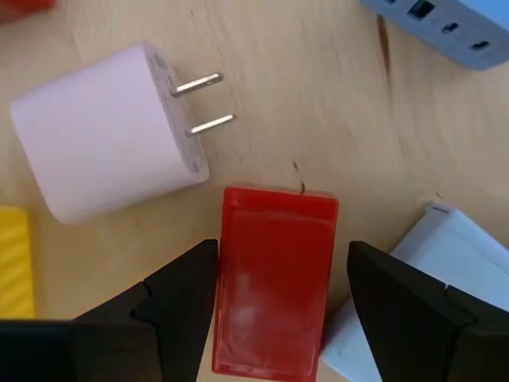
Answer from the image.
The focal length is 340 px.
With respect to the fingertips, the white plug adapter shows up on the left side of the frame.
With respect to the small red block near [274, 281], the white plug adapter is positioned to the left in the frame.
The vertical direction in the picture that takes the white plug adapter to the small red block near [274, 281] is down.
